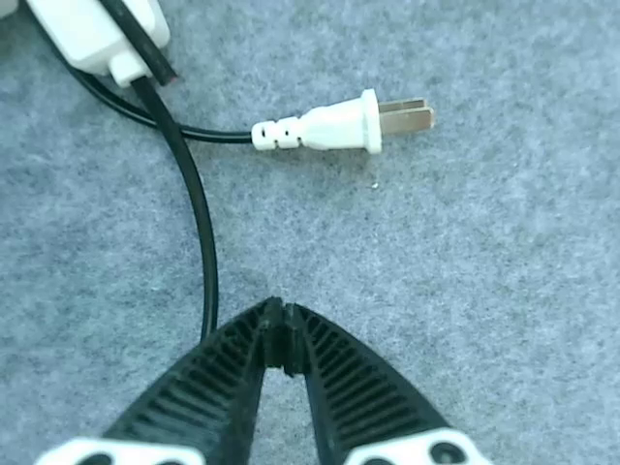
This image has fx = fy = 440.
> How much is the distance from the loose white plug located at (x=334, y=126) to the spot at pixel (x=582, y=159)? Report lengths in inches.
roughly 3.5 inches
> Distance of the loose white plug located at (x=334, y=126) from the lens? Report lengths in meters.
roughly 0.130 meters
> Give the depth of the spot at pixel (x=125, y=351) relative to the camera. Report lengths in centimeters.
roughly 15.7 centimeters
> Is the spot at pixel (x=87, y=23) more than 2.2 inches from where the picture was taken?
yep
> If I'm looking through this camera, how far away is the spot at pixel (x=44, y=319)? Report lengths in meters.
roughly 0.155 meters
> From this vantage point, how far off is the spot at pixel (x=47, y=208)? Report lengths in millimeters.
roughly 150 millimeters
